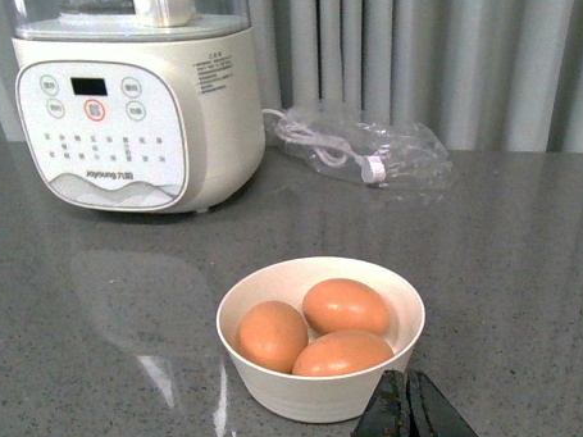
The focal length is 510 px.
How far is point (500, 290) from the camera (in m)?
0.399
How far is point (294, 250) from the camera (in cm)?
45.6
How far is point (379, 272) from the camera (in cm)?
33.1
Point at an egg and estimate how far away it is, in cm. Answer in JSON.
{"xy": [341, 353], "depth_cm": 26.7}
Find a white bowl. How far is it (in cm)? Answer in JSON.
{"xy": [306, 399], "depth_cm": 25.9}
